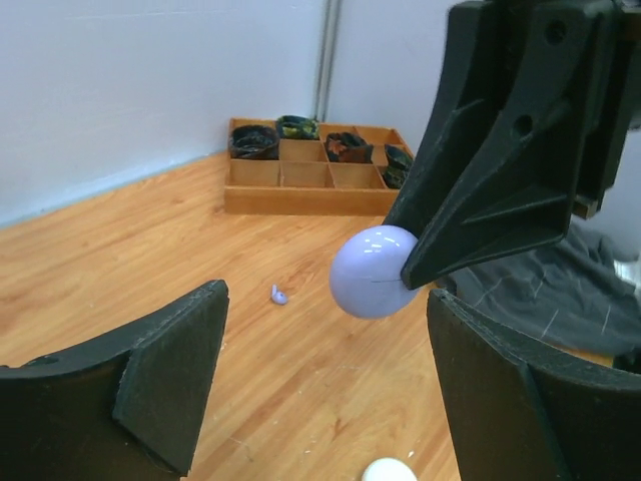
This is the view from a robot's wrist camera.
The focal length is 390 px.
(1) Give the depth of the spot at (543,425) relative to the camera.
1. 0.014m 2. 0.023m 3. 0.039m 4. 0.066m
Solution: 4
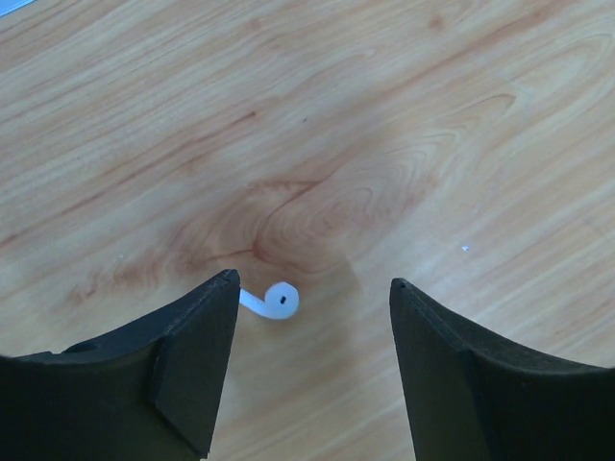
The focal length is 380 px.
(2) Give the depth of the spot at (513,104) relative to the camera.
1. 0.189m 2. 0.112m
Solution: 1
